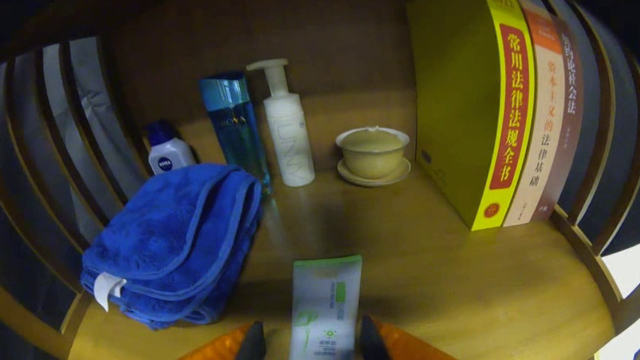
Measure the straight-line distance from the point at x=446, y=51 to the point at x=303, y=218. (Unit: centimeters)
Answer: Looks like 26.9 centimeters.
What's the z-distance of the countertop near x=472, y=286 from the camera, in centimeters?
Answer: 17.5 centimeters from the camera.
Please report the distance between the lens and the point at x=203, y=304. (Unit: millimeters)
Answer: 162 millimeters from the camera.
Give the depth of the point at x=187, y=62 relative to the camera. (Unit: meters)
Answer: About 0.308 meters from the camera.
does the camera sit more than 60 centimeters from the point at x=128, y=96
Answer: Nope
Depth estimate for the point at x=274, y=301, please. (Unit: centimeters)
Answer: 19.3 centimeters.
